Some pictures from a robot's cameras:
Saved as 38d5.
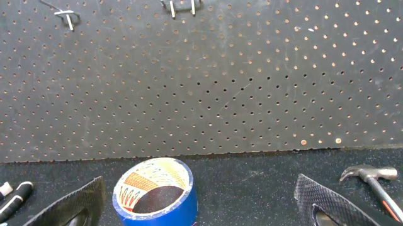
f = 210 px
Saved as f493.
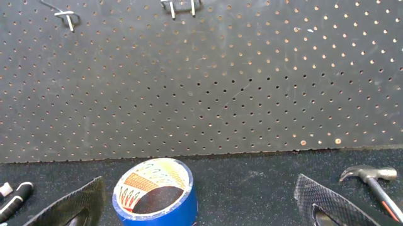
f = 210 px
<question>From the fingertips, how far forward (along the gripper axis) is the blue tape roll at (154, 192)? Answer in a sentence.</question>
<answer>Moving straight along its axis, the tool tip reaches the level of the blue tape roll at (154, 192) after 127 mm.</answer>
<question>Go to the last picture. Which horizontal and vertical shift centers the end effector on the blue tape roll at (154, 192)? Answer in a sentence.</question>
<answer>To center the blue tape roll at (154, 192) on the tool axis, the gripper moves 67 mm to the left and 157 mm down.</answer>
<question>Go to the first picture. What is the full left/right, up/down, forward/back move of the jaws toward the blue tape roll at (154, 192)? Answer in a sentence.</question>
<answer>The arm brings its fingertips to the blue tape roll at (154, 192) by translating the gripper 65 mm to the left, 156 mm down and 126 mm forward.</answer>
